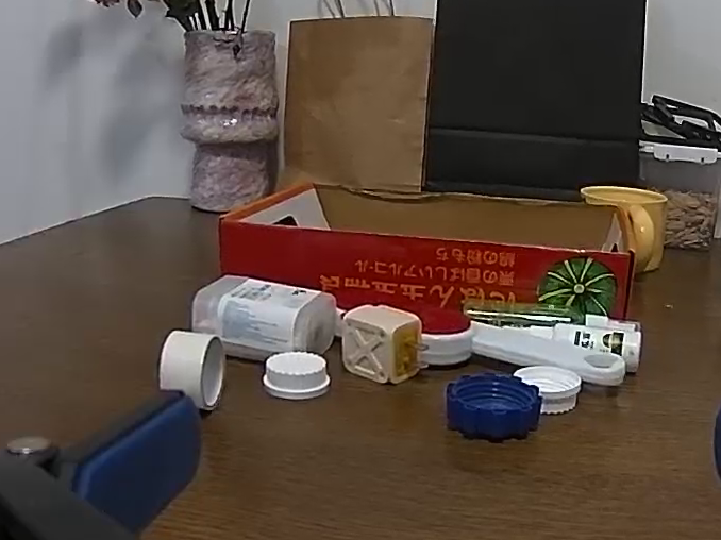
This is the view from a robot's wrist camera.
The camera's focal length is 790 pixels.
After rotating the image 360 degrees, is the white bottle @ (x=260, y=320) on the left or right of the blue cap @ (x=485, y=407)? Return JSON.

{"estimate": "left"}

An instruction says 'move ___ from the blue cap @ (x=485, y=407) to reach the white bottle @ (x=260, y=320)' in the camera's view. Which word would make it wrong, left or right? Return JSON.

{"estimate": "right"}

